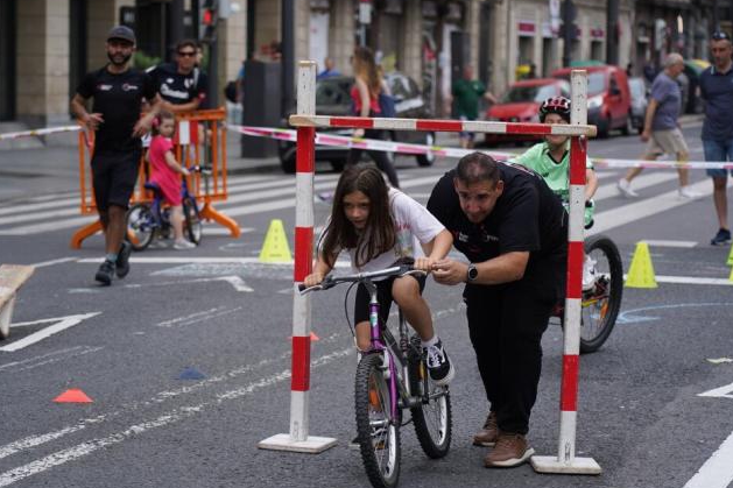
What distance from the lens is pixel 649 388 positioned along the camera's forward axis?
8.16 m

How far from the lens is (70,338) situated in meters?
9.57

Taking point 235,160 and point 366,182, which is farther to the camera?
point 235,160

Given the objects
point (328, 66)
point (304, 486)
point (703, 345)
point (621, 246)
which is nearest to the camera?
point (304, 486)

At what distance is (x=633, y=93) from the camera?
40020 millimetres

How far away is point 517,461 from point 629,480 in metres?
0.48

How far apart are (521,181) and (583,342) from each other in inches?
117

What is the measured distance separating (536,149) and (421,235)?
9.81 feet

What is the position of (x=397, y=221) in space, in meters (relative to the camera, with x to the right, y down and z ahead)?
(0.13, -0.09, 6.38)

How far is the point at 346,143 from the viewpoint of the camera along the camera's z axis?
18.8 metres

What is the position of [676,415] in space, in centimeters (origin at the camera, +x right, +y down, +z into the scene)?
(146, 80, 749)

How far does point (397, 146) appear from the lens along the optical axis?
1838 centimetres

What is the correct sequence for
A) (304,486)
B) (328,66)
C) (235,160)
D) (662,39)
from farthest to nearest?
(662,39) → (328,66) → (235,160) → (304,486)

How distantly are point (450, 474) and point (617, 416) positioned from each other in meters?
1.38

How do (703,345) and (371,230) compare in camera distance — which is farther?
(703,345)

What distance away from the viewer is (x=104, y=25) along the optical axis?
105ft

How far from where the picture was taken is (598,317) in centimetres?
941

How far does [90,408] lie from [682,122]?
40.4 m

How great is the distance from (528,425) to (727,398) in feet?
4.80

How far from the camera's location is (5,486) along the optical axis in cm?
610

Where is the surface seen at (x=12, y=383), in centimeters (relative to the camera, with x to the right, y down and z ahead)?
(-182, 72, 816)

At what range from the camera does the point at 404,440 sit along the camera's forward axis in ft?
23.0

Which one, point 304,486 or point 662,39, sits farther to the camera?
point 662,39
